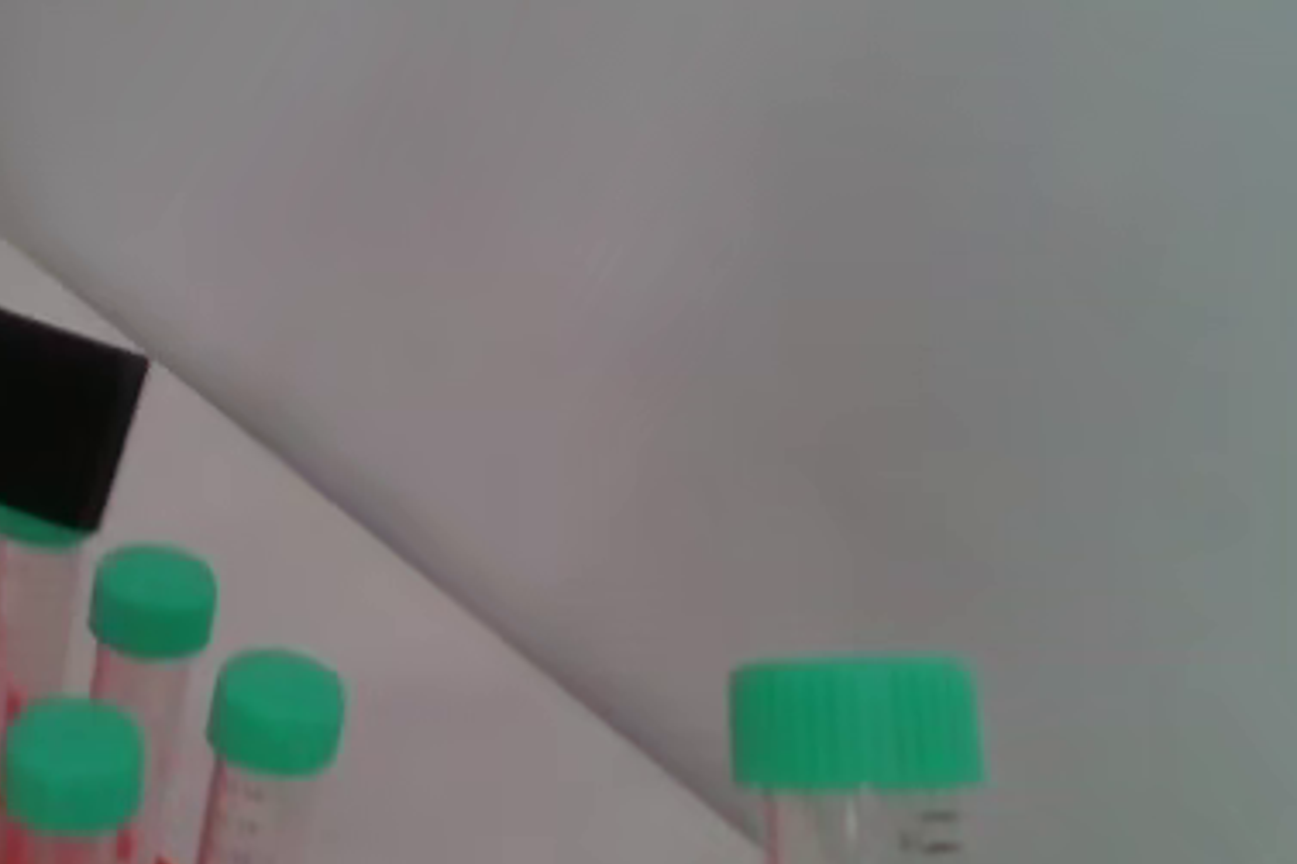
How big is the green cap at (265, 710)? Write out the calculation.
Real size ≈ 1.9 cm
Edges: (216, 701), (341, 724)
Size in pixels = √((341 - 216)² + (724 - 701)²) = 127 px
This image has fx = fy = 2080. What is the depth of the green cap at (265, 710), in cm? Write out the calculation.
Depth = focal length · real size / size in pixels = 2080 · 1.9 / 127 = 31.1 cm
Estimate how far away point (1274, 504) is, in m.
0.433
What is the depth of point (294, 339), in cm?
67.6
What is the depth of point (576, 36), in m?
0.560
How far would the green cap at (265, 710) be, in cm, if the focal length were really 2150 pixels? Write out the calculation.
Depth = focal length · real size / size in pixels = 2150 · 1.9 / 127 = 32.2 cm
